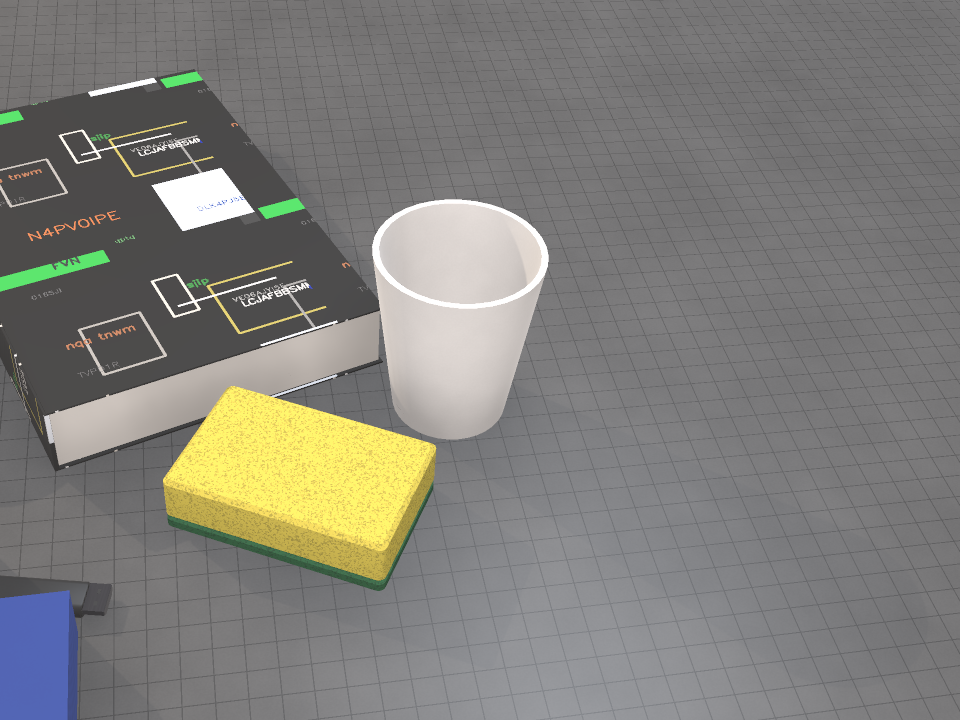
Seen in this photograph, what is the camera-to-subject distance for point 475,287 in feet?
2.134

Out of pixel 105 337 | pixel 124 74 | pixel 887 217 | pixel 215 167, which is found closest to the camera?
pixel 105 337

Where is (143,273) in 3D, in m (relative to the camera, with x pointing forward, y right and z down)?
(0.658, -0.163, -0.042)

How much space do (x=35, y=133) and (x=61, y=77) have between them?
4.89 inches

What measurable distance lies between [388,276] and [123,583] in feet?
0.558

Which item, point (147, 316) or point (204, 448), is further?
point (147, 316)

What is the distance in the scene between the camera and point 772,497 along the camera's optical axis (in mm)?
628

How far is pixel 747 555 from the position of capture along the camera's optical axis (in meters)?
0.601

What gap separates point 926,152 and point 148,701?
59.3 centimetres

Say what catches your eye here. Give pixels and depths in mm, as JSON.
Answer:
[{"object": "cup", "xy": [454, 341], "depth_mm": 587}]

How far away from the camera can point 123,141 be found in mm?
739

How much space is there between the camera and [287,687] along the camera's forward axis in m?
0.533

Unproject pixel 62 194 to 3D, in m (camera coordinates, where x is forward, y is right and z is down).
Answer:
(0.700, -0.216, -0.085)

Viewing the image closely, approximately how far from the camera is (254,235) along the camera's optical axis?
0.687 meters

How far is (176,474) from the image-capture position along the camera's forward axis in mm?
572

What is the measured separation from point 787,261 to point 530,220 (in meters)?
0.147

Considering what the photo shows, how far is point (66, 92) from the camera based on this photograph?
837 mm

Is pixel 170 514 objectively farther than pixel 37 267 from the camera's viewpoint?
No
